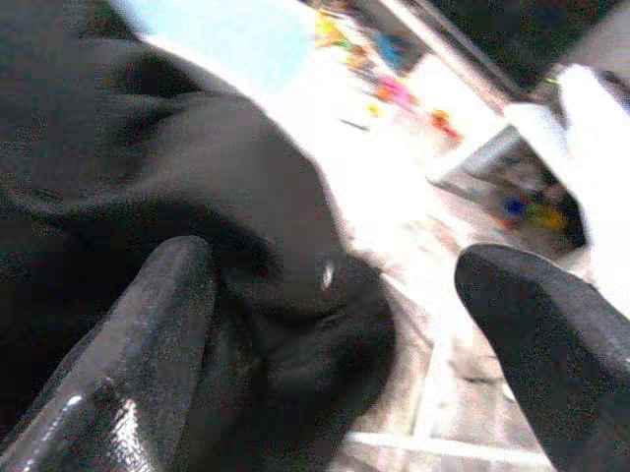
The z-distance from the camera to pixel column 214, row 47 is 0.419 m.
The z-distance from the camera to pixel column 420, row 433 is 0.961 m.
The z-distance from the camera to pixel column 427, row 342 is 1.153 m.
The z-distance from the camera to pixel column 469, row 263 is 0.101 m.
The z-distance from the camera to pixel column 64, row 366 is 0.059 m.
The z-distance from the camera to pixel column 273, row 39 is 0.434 m.
